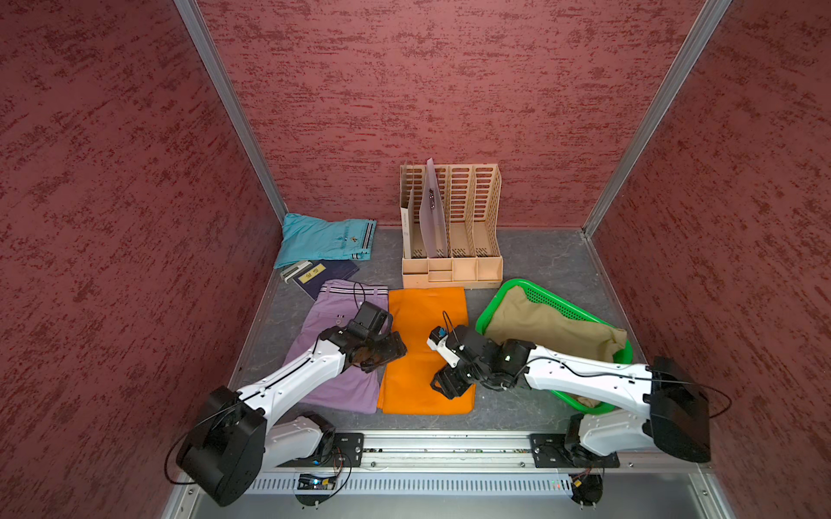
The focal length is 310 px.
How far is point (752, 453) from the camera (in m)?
0.649
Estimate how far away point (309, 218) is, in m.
1.222
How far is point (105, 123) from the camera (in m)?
0.545
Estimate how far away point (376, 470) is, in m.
0.735
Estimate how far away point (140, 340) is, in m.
0.615
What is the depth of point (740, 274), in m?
0.671
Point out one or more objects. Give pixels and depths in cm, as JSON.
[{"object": "lilac paper folder", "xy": [433, 231], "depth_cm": 120.1}, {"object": "cardboard sheet in organizer", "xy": [406, 213], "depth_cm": 86.4}, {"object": "folded teal shirt", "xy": [305, 238], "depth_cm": 115.5}, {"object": "dark blue book", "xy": [311, 282], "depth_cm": 105.0}]
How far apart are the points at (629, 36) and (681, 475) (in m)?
1.080
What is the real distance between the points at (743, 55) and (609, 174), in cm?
44.1
